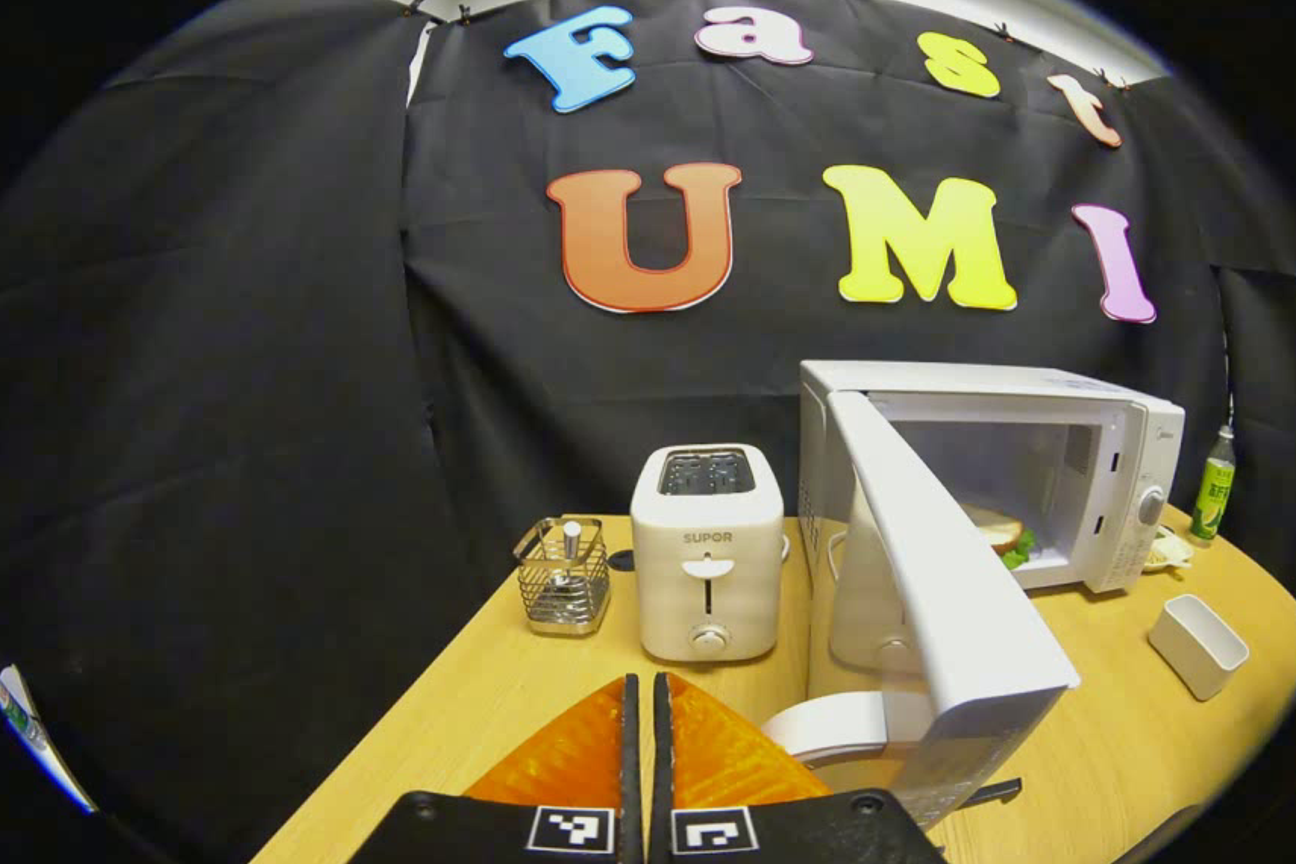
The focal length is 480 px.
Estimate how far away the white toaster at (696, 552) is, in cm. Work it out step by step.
Real size ≈ 11.8 cm
Opposite edges: (634, 555), (784, 550)
Size in the image = √((784 − 634)² + (555 − 550)²) = 150 px
Depth = focal length × real size / size in the image = 480 × 11.8 / 150 = 37.8 cm
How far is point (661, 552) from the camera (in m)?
0.36
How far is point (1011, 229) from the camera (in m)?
0.63
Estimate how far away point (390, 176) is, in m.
0.58
